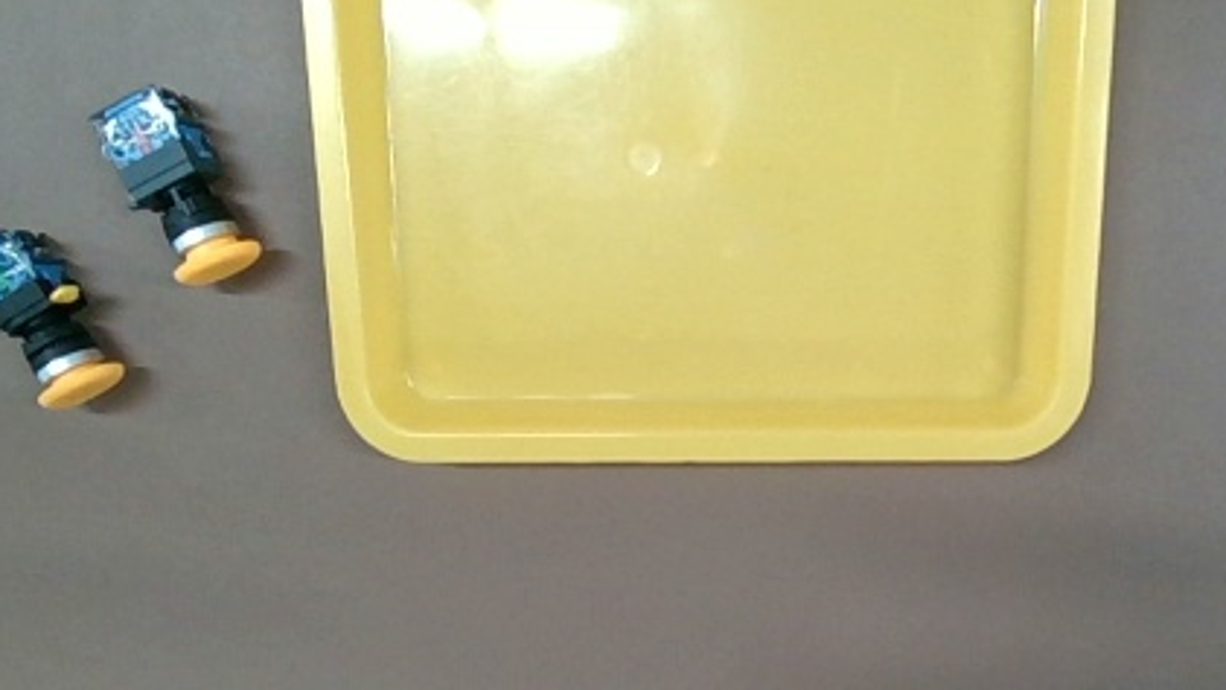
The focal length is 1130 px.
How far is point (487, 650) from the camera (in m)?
0.559
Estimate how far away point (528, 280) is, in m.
0.516
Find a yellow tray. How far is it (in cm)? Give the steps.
Position in the image: (714, 97)
Edges: (317, 135), (1106, 130)
Size in the image = √((1106 − 317)² + (135 − 130)²) = 789 px
Actual size ≈ 33.8 cm
Depth = focal length × actual size / size in the image = 1130 × 33.8 / 789 = 48.4 cm
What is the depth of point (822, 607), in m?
0.546
